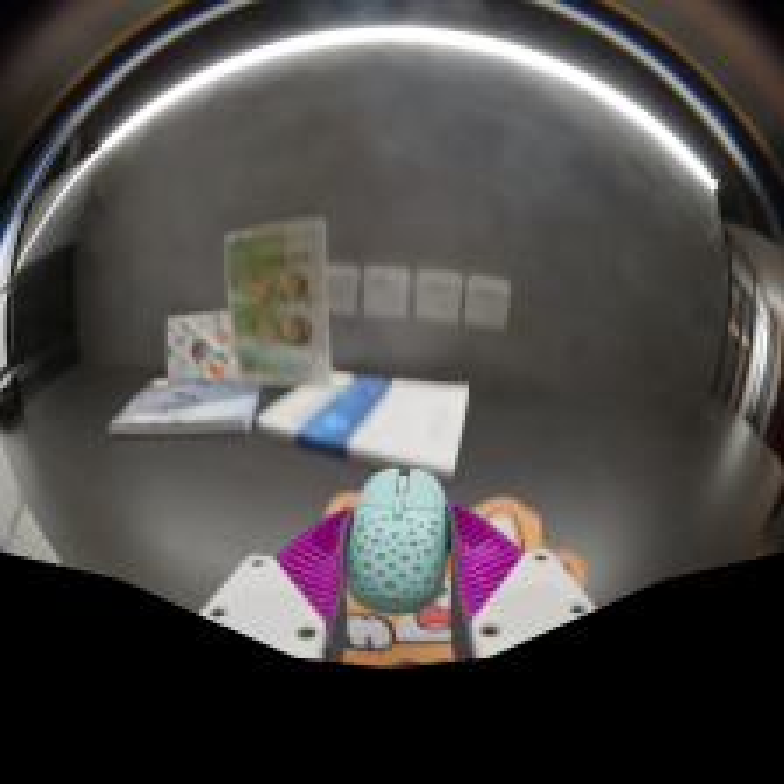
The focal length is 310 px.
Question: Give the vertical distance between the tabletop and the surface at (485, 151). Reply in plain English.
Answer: The surface at (485, 151) is 52.3 cm above the tabletop.

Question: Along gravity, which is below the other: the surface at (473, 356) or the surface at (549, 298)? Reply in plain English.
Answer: The one that's lower is the surface at (473, 356).

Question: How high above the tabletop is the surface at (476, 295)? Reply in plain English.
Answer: Relative to the tabletop, the height of the surface at (476, 295) is 20.2 cm.

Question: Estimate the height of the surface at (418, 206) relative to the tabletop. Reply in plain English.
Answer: Measured up from the tabletop, the surface at (418, 206) is at 37.2 cm.

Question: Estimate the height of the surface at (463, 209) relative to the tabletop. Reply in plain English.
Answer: The surface at (463, 209) is 37.6 cm above the tabletop.

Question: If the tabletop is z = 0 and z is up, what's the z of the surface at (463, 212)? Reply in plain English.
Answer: Measured up from the tabletop, the surface at (463, 212) is at 36.9 cm.

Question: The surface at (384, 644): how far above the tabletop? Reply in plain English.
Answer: Measured up from the tabletop, the surface at (384, 644) is at 0.0 cm.

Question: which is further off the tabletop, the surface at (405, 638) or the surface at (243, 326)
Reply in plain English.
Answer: The one that's higher is the surface at (243, 326).

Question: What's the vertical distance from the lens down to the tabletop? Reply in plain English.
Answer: The camera is 25.2 cm above the tabletop.

